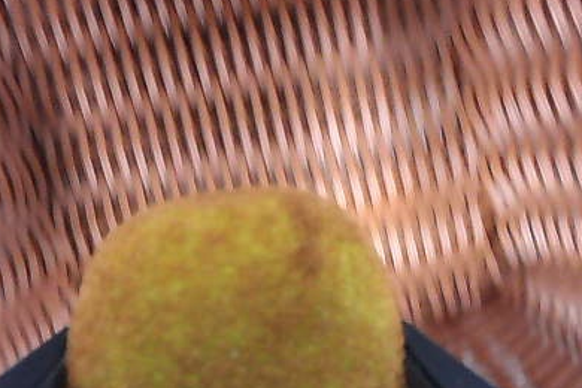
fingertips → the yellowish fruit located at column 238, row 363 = 2.8 centimetres
